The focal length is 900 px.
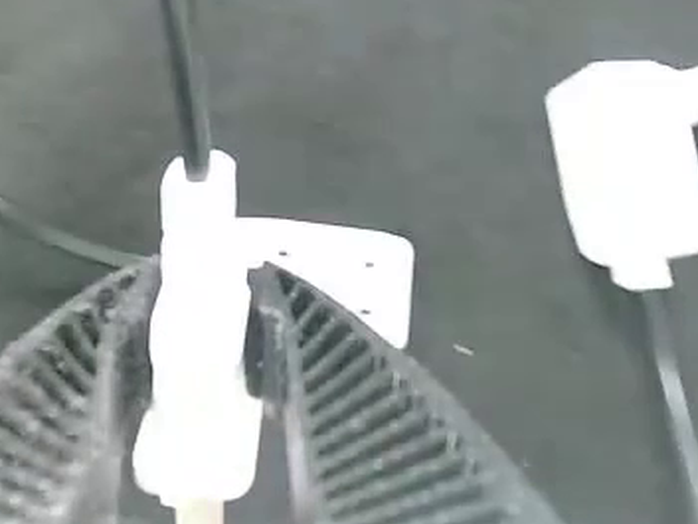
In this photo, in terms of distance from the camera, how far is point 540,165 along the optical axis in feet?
0.844

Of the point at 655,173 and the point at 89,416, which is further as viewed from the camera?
the point at 655,173

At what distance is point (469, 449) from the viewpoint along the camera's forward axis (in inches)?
3.77

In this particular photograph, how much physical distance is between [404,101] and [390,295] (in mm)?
61

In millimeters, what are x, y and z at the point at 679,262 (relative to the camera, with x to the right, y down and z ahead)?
(89, -1, 257)

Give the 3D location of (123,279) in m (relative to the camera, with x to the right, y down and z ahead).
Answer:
(-0.031, 0.003, 0.123)

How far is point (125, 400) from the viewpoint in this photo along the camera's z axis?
0.362 ft

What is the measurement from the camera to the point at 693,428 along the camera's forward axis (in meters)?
0.248

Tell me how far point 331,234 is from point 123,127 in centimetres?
7.0

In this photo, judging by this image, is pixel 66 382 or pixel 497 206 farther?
pixel 497 206

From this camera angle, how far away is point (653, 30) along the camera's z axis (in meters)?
0.269

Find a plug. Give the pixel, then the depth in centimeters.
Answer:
(198, 323), 12.2 centimeters

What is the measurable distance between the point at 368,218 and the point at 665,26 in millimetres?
107

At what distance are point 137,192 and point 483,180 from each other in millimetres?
96

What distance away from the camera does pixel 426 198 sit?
9.90 inches

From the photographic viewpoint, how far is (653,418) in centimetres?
24.7

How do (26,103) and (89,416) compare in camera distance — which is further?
(26,103)

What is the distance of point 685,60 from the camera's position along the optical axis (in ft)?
0.881
